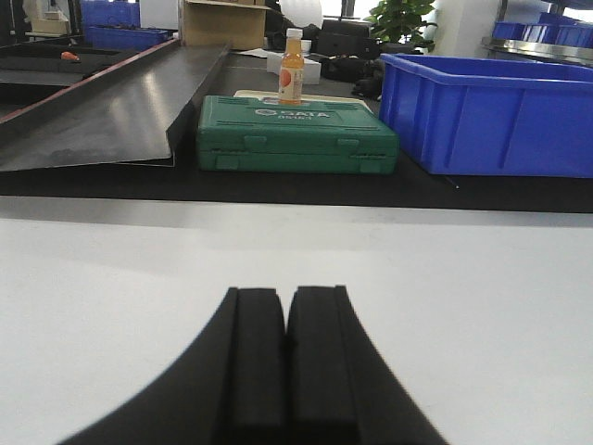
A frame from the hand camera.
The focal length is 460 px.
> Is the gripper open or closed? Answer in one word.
Closed
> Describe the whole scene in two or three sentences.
A dark gripper reaches in from the bottom of the photo over an empty white surface. Beyond it, on a dark surface, are a green case with a bottle of orange liquid showing above it, a large blue bin on the right and a long dark sloping panel on the left. Boxes, more blue containers and some green leaves are visible in the background.
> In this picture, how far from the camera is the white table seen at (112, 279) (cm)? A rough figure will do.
51 centimetres.
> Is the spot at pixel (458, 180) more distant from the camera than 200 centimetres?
No.
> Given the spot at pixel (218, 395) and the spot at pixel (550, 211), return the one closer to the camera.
The spot at pixel (218, 395).
